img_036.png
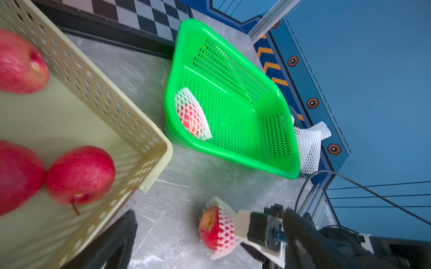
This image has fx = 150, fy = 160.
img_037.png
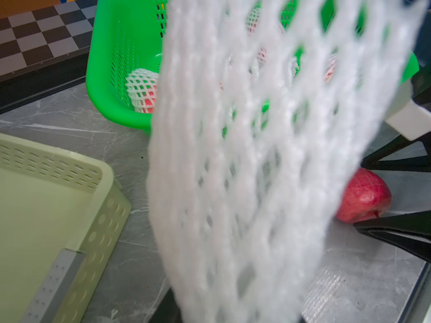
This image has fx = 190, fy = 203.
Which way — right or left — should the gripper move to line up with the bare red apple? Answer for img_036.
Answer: left
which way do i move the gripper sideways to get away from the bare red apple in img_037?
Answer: left
